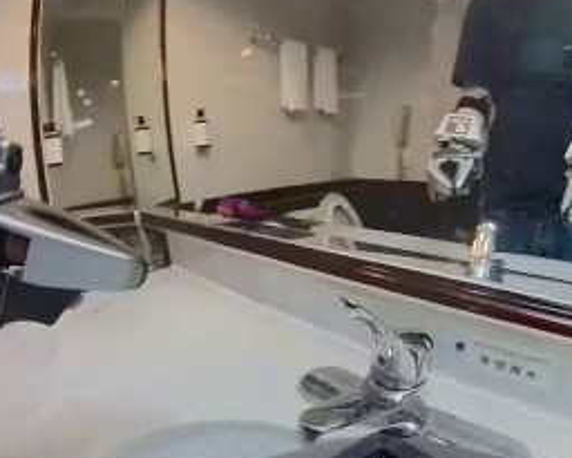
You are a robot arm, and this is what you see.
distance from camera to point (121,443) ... 329 mm
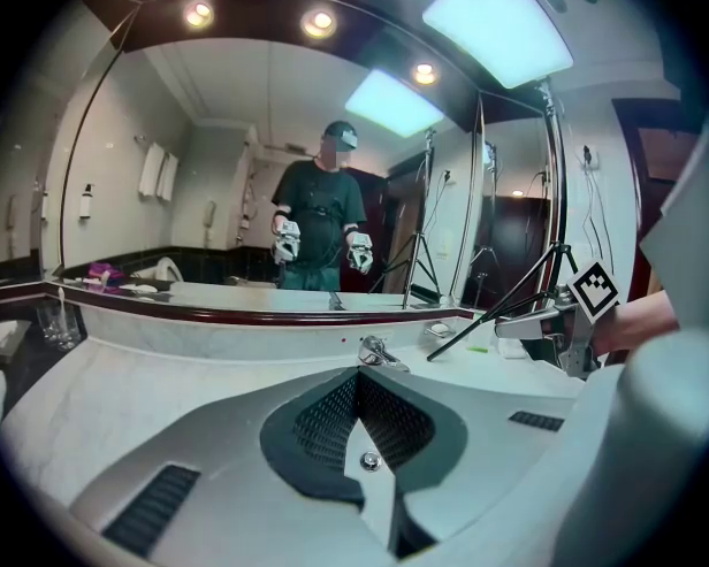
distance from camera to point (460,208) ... 903 mm
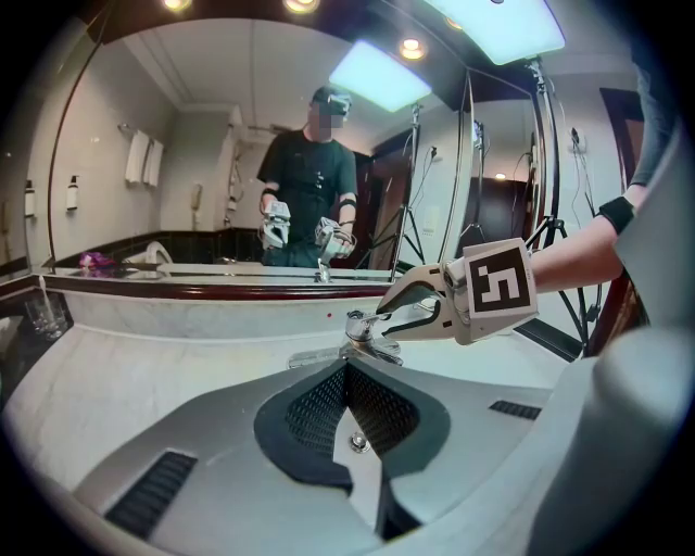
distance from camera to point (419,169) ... 959 mm
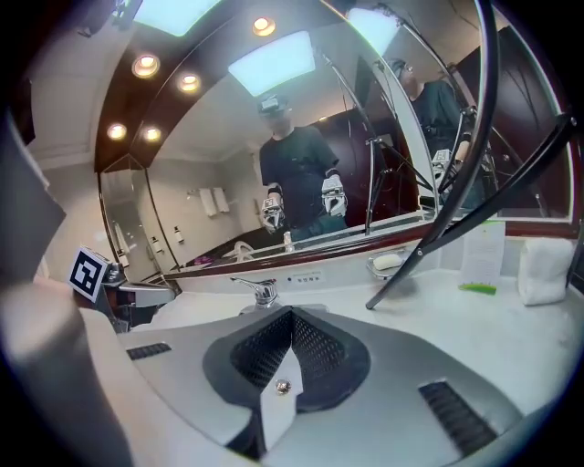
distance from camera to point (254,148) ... 1723 mm
